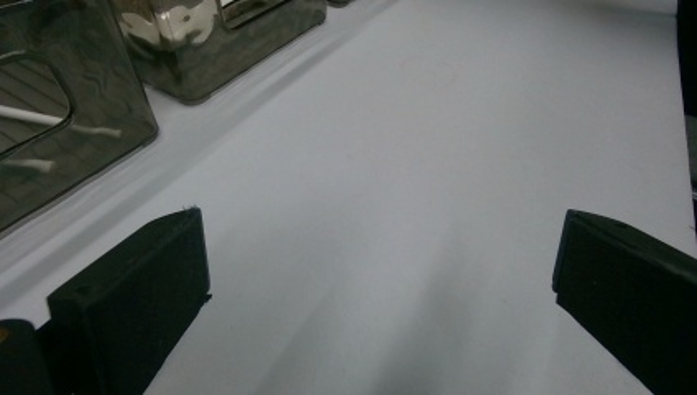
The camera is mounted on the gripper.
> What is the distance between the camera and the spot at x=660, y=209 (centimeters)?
19.0cm
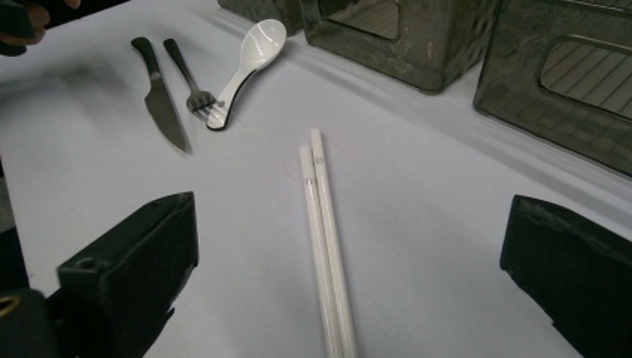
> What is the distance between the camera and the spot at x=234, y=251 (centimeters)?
17.4cm
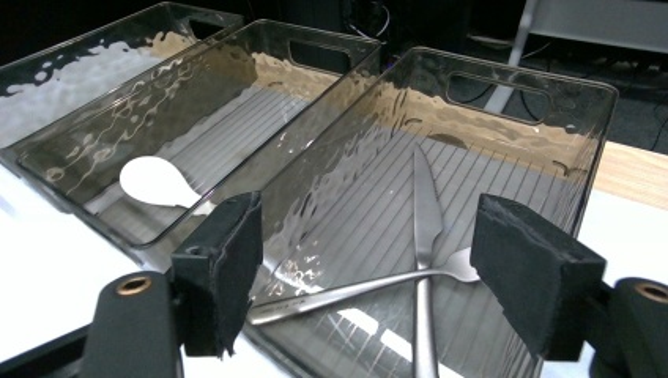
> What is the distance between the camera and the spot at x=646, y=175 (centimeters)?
28.9cm
